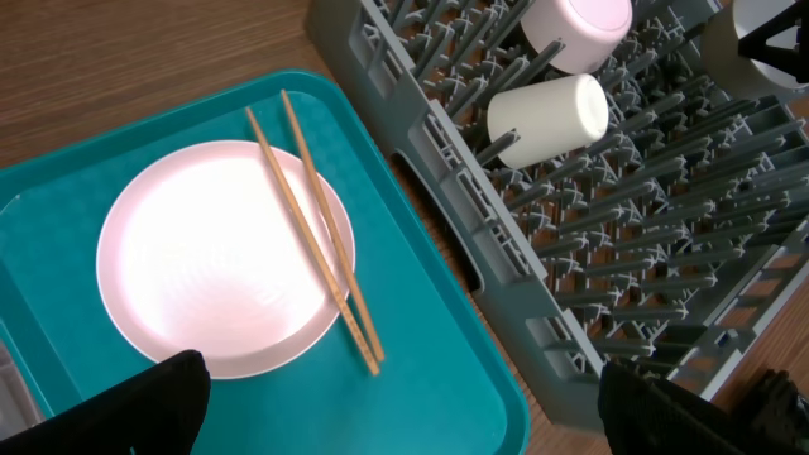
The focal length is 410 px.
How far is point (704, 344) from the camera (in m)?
0.386
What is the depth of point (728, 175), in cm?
46.2
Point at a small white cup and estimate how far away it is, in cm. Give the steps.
Location: (558, 109)
Endpoints: (489, 136), (607, 104)
Size in pixels = sqrt((607 - 489)^2 + (136 - 104)^2) = 122 px
Physical size: about 10.1 cm
Depth = focal length * physical size / size in pixels = 410 * 10.1 / 122 = 33.9 cm
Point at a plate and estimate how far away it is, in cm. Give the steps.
Location: (211, 288)
Endpoints: (152, 165), (253, 375)
Size in pixels = sqrt((253 - 152)^2 + (375 - 165)^2) = 233 px
Physical size: about 17.7 cm
Depth = focal length * physical size / size in pixels = 410 * 17.7 / 233 = 31.1 cm
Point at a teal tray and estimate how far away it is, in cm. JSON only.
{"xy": [443, 405], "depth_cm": 36.3}
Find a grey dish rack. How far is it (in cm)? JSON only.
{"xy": [633, 240], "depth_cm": 43.4}
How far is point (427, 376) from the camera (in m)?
0.364
